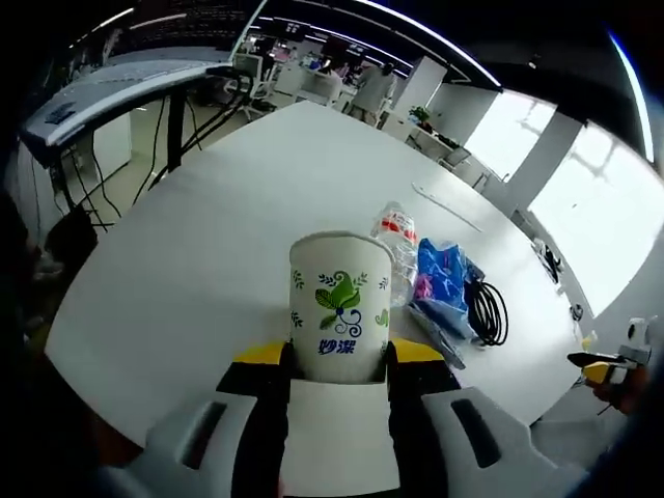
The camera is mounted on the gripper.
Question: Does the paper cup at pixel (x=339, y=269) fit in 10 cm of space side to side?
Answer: Yep

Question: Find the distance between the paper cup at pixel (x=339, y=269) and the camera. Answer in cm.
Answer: 10.9 cm

